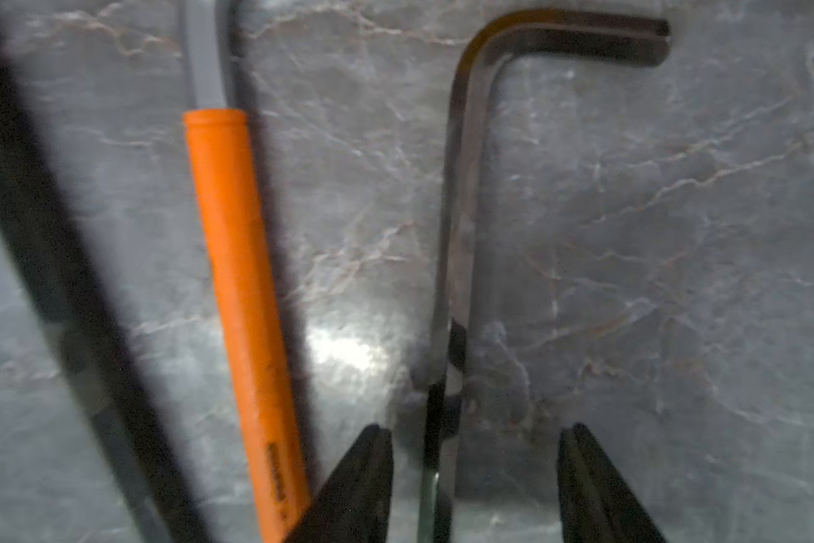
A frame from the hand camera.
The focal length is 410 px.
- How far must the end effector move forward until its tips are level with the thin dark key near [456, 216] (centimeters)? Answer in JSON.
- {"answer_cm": 2.2}
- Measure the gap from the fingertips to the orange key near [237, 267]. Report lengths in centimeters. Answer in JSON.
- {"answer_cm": 6.5}
